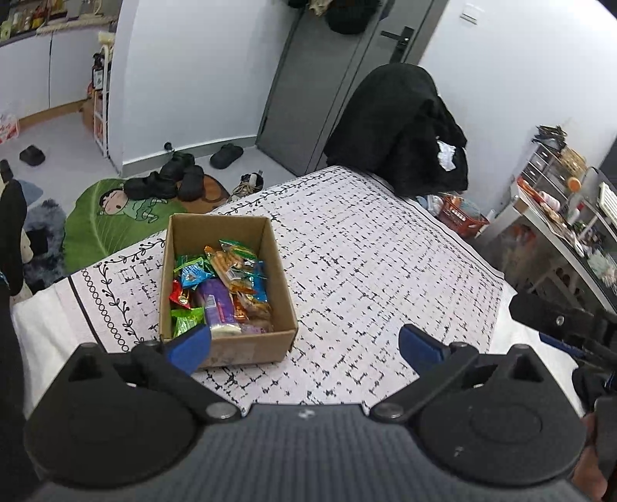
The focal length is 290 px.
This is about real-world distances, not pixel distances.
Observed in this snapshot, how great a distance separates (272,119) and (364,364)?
1.608 meters

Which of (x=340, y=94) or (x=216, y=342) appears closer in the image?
(x=216, y=342)

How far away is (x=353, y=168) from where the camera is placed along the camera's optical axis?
2.719 feet

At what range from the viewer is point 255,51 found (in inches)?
48.43

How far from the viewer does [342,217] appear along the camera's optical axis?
0.648 meters

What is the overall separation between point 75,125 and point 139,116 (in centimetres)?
92.1

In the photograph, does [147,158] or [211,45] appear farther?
[147,158]

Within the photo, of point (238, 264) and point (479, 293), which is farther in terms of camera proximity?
point (479, 293)

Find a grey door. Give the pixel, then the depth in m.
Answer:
[308, 77], 1.341 m

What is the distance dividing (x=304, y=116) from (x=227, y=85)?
1.529 ft

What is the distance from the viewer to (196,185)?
1.231 m

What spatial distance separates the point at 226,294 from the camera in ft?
1.205

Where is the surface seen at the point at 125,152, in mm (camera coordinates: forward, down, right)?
(1114, -501, -861)

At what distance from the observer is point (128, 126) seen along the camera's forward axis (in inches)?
40.69

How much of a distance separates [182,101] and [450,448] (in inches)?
59.64

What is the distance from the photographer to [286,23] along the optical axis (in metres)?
1.195

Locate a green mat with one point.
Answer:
(108, 219)

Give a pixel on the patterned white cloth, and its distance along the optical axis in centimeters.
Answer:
[365, 263], 56.5 centimeters

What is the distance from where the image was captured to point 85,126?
4.475 feet

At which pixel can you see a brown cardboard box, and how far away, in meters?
(227, 348), 0.294 meters

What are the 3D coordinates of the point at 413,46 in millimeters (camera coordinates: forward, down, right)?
(945, -929, 478)
